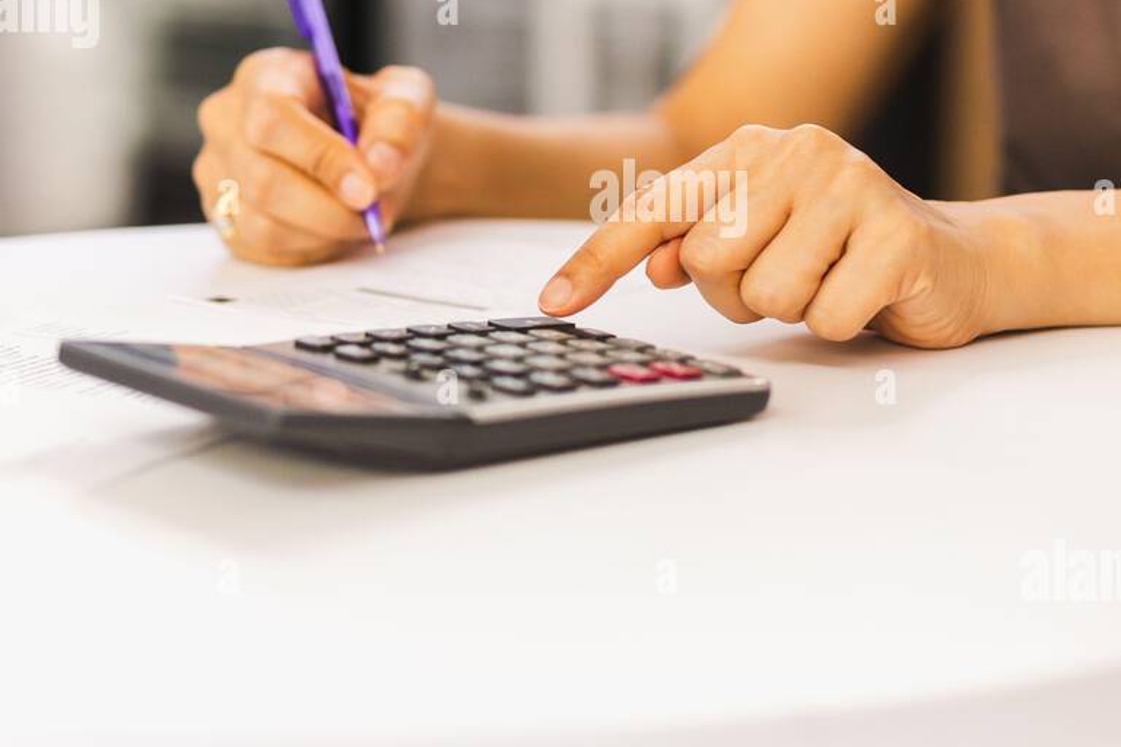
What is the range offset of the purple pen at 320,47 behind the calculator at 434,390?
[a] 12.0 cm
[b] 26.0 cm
b
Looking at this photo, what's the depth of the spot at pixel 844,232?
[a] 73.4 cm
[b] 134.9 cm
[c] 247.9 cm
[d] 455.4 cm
a
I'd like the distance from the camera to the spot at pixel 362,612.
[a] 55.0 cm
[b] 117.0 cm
a
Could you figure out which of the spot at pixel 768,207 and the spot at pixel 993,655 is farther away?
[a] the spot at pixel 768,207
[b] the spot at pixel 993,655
a
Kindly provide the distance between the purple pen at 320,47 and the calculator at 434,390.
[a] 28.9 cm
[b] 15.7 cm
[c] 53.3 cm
a
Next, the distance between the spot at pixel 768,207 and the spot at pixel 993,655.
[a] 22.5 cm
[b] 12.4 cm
a
